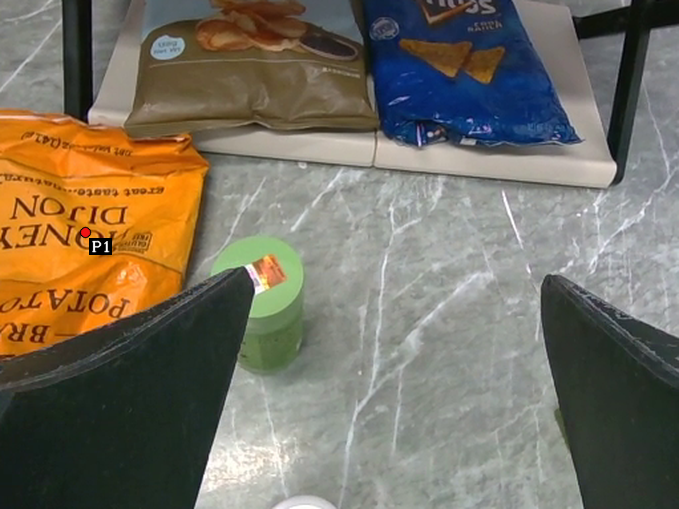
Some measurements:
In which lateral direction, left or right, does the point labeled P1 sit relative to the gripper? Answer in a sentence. To line up with the point labeled P1, the gripper must shift left.
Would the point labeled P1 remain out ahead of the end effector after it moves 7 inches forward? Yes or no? no
